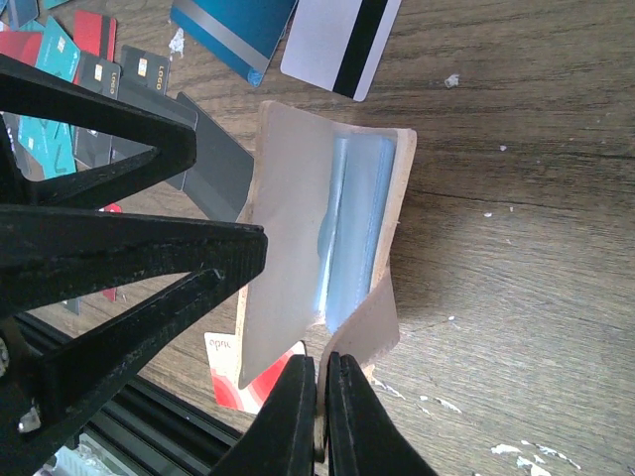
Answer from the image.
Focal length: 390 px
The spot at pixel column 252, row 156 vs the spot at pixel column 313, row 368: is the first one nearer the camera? no
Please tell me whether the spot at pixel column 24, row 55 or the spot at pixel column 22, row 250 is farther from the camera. the spot at pixel column 24, row 55
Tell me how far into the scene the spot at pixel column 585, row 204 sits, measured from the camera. 143 millimetres
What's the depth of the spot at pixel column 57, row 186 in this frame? 136 millimetres
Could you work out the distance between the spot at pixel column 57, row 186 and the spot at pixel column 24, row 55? 308 millimetres
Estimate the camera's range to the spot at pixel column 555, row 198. 148 millimetres
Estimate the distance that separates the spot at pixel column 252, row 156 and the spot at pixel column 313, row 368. 162 millimetres
